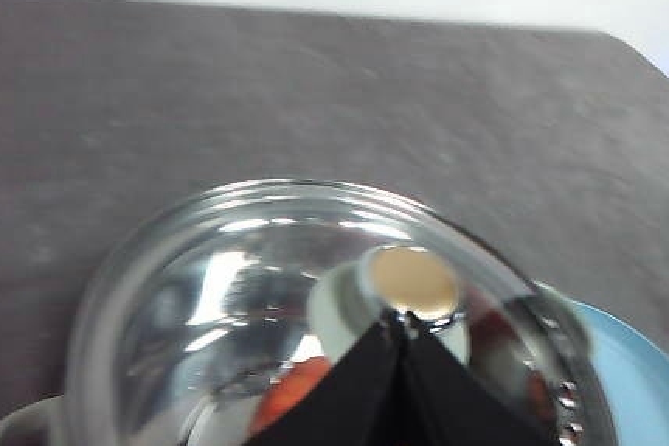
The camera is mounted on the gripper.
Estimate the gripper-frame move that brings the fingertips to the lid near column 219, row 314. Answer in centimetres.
left 9.3, down 11.7 and forward 20.7
